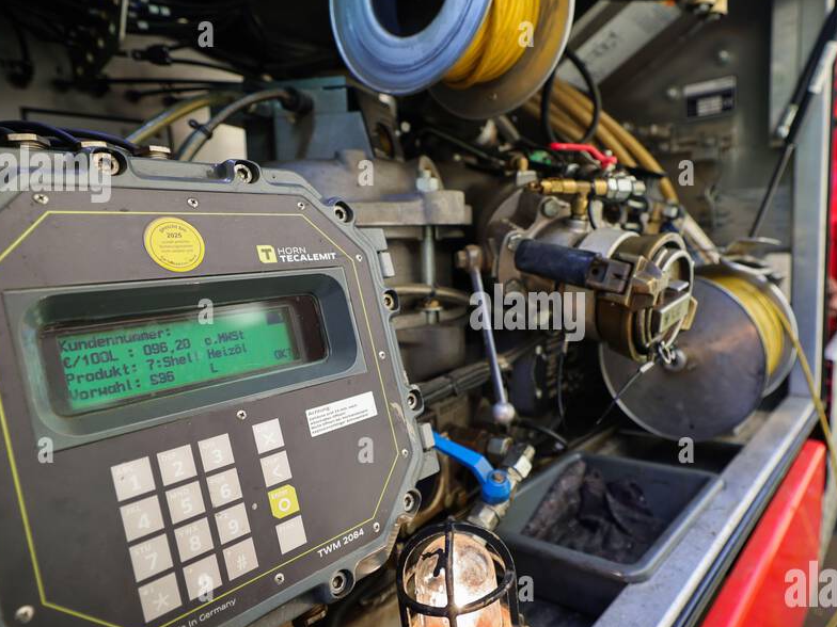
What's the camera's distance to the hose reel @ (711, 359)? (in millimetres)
about 1024 mm

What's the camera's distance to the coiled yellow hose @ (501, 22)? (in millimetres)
about 811 mm

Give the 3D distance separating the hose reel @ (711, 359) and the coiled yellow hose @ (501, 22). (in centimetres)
about 51.1 cm

